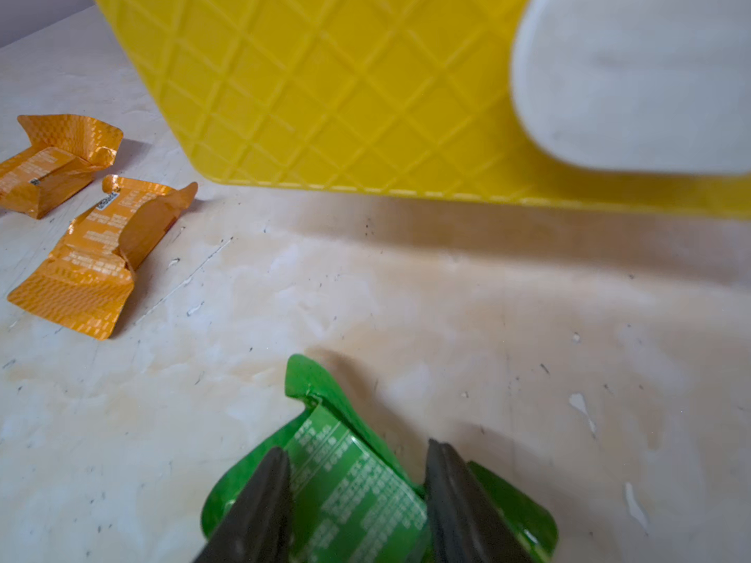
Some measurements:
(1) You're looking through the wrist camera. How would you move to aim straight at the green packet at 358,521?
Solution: Left 0.1 cm, down 1.0 cm.
